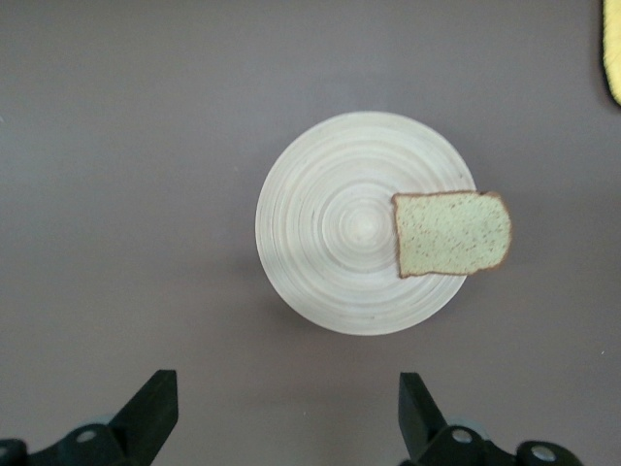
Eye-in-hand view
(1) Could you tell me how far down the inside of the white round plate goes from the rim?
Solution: Approx. 1.1 in
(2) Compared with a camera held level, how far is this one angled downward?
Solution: Approx. 81°
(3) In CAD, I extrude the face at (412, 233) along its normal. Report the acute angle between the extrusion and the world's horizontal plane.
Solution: Approx. 71°
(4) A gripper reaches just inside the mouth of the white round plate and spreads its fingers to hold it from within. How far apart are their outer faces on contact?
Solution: Approx. 10.9 in
